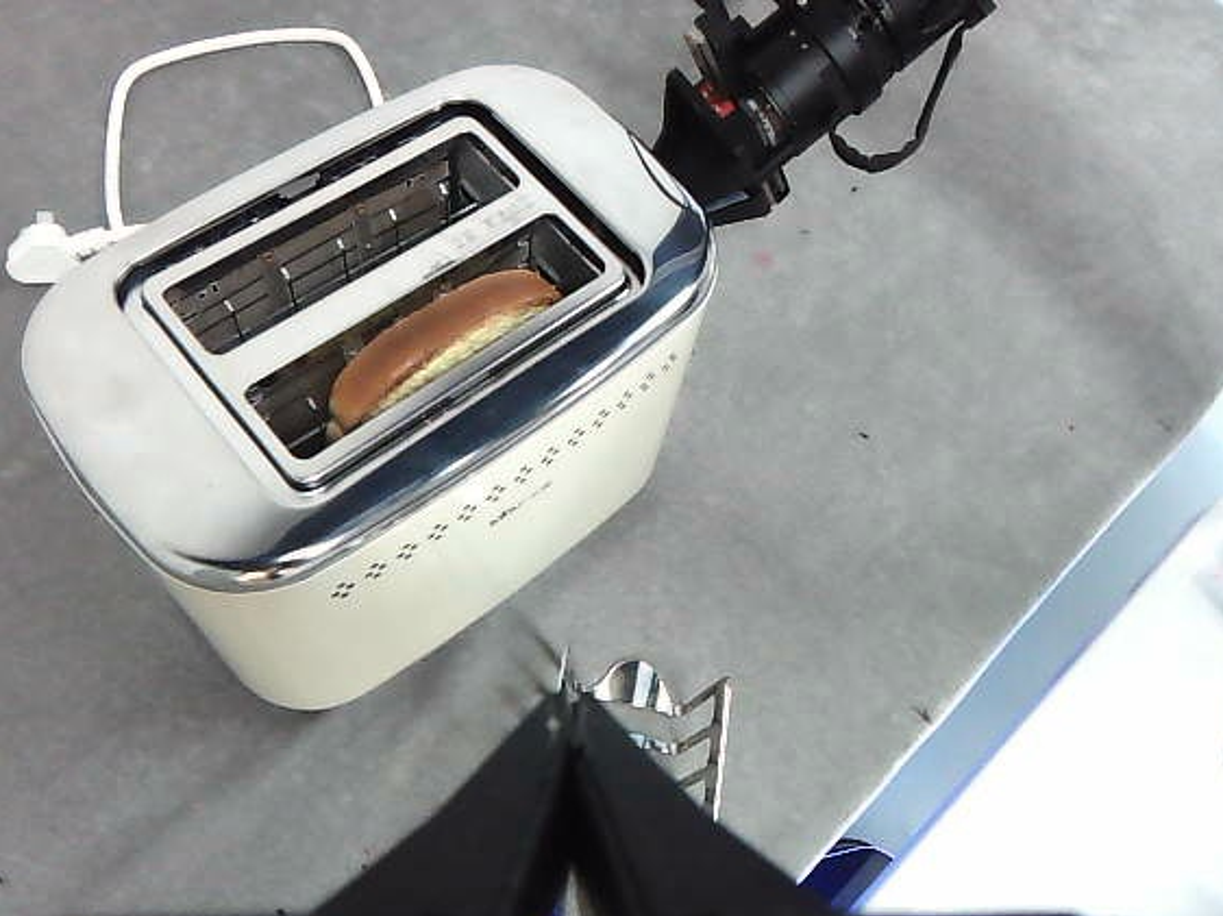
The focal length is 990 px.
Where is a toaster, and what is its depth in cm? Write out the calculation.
Position in the image: (183, 357)
Edges: (128, 542), (673, 179)
Size in pixels = √((673 − 128)² + (542 − 179)²) = 655 px
Actual size ≈ 24.7 cm
Depth = focal length × actual size ÷ size in pixels = 990 × 24.7 ÷ 655 = 37.3 cm
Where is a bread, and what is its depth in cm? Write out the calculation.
Position in the image: (434, 338)
Edges: (329, 404), (535, 274)
Size in pixels = √((535 − 329)² + (404 − 274)²) = 244 px
Actual size ≈ 9.4 cm
Depth = focal length × actual size ÷ size in pixels = 990 × 9.4 ÷ 244 = 38.1 cm
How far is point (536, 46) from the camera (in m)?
0.686
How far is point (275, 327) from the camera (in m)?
0.360
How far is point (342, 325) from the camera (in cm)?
36.3
